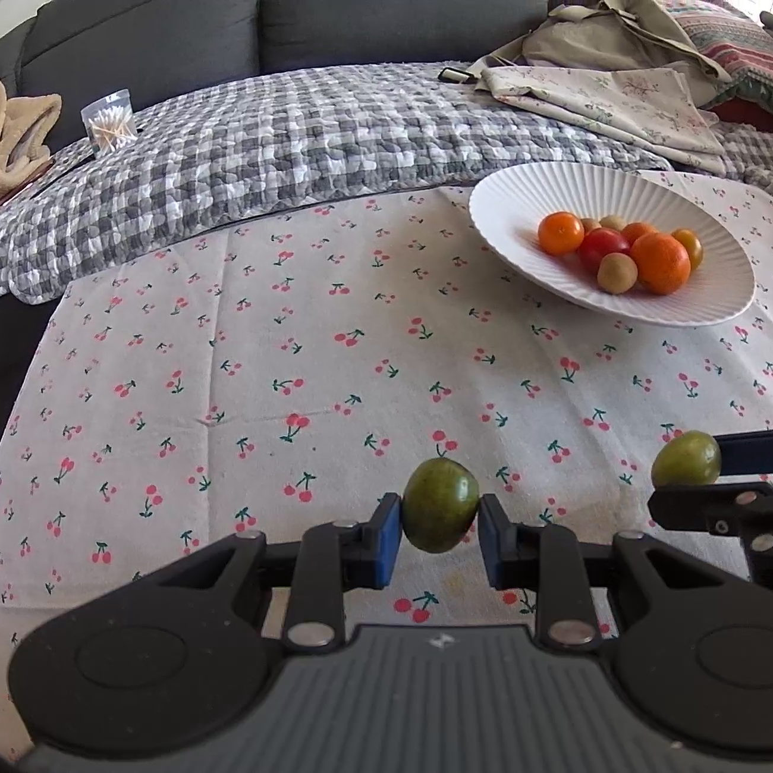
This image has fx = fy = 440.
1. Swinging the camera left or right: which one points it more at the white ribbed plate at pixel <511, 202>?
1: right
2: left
1
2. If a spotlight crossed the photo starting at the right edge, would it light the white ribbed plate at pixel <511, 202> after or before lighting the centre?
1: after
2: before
2
